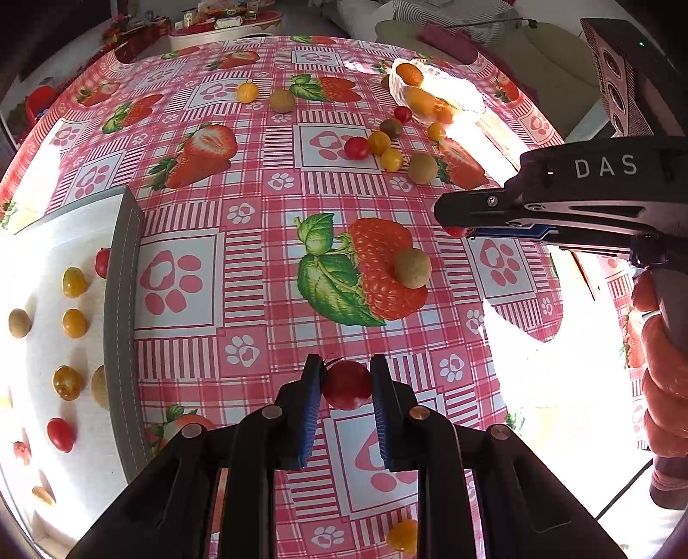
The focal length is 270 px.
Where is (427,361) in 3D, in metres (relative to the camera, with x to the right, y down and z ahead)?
(0.051, 0.043, 0.159)

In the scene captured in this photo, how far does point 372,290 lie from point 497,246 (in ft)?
0.432

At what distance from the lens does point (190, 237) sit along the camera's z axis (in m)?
0.155

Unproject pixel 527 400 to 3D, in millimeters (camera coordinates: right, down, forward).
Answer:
(144, 85, 163)

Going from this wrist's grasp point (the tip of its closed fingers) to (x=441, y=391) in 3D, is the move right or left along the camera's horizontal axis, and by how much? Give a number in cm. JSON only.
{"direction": "right", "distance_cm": 6.1}

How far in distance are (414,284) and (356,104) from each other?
0.225 metres

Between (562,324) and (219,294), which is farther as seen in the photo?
(562,324)

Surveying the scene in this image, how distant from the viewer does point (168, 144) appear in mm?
180

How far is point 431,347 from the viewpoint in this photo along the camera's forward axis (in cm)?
16.3

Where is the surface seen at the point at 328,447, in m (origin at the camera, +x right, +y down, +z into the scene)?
(-0.010, 0.086, 0.130)

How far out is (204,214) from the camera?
0.163 meters

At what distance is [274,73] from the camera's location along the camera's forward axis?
0.816ft

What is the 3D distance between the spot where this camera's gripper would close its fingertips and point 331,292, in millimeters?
48

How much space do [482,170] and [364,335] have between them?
0.232 metres

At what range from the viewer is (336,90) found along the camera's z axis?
0.817 feet

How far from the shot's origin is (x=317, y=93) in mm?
240

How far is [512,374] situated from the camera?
0.550ft

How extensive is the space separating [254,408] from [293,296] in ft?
0.227

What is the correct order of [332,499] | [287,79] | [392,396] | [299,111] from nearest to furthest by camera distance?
[392,396] < [332,499] < [299,111] < [287,79]

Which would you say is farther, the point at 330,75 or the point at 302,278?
the point at 330,75

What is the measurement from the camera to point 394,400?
82 millimetres

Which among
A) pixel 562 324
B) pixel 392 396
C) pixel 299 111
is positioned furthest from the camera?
pixel 299 111

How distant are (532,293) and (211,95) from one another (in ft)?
1.302

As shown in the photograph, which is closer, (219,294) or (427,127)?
(219,294)

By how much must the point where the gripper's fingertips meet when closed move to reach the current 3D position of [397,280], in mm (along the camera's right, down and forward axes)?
(34, -44, 44)

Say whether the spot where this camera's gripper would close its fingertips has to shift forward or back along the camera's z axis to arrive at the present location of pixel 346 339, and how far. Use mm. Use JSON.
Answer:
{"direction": "forward", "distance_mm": 23}

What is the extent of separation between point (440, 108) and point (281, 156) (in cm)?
17.2
